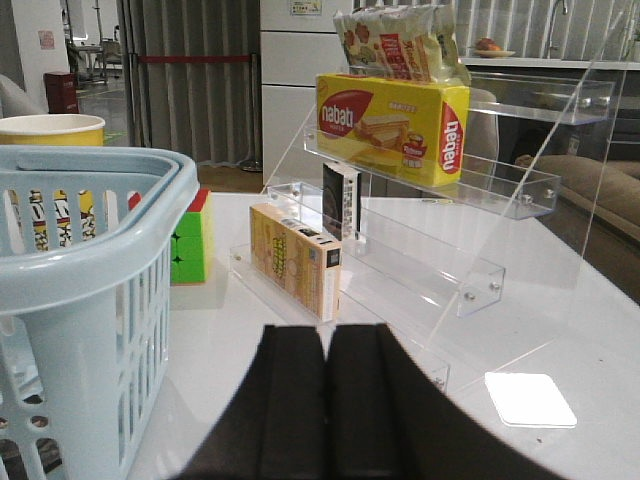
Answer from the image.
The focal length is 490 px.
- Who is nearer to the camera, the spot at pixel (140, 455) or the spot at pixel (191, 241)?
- the spot at pixel (140, 455)
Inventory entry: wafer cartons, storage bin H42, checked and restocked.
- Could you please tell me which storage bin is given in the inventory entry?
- Bin H42.
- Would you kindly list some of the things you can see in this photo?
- A basket, boxes, a snack bag, a clear tiered stand, a table and a curtain.
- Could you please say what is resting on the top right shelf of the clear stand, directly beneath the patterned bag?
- A yellow Nabati wafer box.
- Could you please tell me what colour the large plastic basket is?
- The basket is a pale grey-blue.
